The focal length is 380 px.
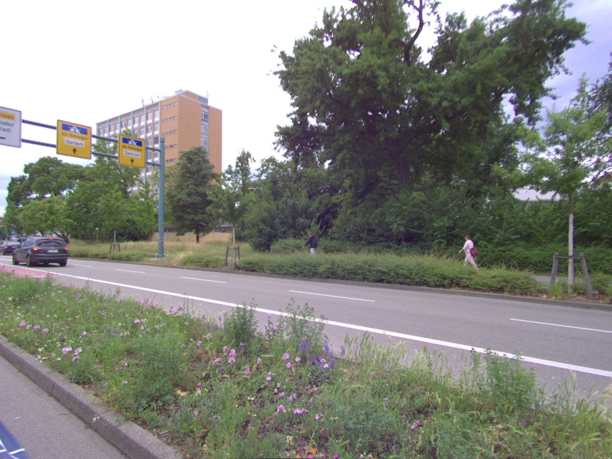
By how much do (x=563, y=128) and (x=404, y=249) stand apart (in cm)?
1033

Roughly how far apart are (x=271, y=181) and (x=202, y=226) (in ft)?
38.7

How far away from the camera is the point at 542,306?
9510 millimetres

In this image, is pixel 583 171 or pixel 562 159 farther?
pixel 562 159

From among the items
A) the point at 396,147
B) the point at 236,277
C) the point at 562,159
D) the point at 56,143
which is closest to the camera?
the point at 562,159

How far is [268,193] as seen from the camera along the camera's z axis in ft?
102

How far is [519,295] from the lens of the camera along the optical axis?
35.3 feet

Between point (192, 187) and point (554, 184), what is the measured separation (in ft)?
113

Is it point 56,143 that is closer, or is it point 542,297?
point 542,297

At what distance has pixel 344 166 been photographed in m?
21.8

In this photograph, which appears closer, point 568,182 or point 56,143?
point 568,182

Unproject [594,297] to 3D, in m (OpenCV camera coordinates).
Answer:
(7.27, 1.67, 10.00)

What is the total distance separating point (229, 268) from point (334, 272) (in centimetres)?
669

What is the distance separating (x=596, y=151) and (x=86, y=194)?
52.2 m

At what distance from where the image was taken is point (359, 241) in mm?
21943

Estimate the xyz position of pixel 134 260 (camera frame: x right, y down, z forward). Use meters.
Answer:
(-11.31, 1.97, 24.56)

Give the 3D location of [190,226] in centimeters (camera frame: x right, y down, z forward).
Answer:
(-1215, -30, 3955)

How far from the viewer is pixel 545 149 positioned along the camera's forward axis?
10905mm

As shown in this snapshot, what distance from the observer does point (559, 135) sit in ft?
34.9

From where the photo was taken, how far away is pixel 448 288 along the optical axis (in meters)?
12.0

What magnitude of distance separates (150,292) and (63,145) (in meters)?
13.3

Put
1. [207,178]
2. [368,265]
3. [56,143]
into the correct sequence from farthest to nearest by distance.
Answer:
[207,178] → [56,143] → [368,265]

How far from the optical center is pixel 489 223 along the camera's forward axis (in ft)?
59.1
